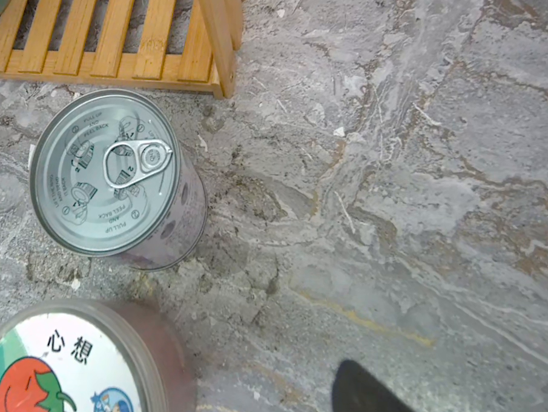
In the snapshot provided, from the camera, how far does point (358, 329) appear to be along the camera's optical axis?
244mm

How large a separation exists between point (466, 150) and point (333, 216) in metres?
0.08

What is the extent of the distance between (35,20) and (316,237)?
24.2 centimetres

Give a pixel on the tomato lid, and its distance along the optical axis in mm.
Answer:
(65, 410), 150 mm

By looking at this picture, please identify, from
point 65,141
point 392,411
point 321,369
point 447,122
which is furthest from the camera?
point 447,122

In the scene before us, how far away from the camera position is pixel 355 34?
27.6 cm

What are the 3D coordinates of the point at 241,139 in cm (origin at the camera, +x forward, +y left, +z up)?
(26.3, 2.2, 4.0)

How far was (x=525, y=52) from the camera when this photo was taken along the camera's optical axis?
0.892 feet

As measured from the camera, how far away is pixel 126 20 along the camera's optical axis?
0.837 ft

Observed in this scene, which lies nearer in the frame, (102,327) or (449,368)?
(102,327)

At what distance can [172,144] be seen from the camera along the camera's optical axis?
0.18 metres

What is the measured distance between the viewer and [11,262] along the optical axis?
0.25 m

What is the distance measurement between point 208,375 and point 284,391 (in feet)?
0.13

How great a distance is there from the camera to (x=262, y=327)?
0.24 m

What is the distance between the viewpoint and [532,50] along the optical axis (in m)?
0.27

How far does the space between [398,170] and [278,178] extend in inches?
2.52

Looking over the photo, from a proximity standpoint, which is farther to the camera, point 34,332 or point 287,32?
point 287,32

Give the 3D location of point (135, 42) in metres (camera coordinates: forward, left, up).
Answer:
(0.275, 0.099, 0.112)
